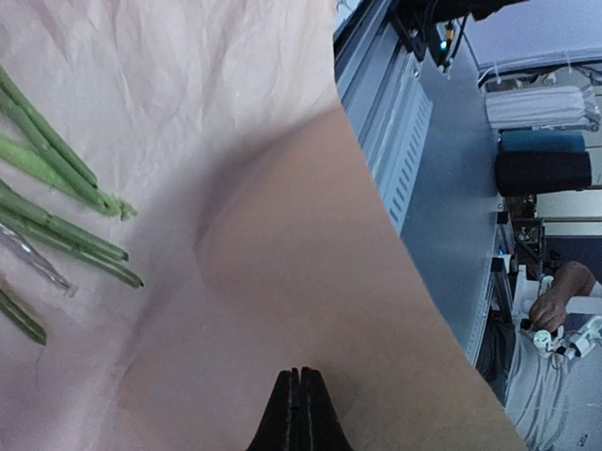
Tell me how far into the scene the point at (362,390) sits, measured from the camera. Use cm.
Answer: roughly 9.1 centimeters
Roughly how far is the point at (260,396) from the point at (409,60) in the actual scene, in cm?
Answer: roughly 32.8 centimeters
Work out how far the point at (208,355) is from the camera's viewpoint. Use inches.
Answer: roughly 4.8 inches
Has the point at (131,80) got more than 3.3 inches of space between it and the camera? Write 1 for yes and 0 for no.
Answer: 1
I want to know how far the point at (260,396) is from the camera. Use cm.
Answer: roughly 10.5 centimeters
